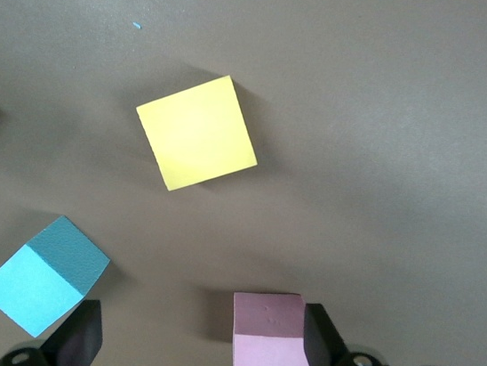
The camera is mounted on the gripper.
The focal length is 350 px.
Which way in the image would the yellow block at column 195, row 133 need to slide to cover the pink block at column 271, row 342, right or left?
right
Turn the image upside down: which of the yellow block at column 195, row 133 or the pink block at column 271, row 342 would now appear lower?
the yellow block
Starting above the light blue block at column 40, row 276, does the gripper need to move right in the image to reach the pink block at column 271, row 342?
yes
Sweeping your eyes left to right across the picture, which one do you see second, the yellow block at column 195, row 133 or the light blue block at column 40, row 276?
the yellow block
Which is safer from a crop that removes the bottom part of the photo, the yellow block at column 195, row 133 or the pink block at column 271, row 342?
the yellow block
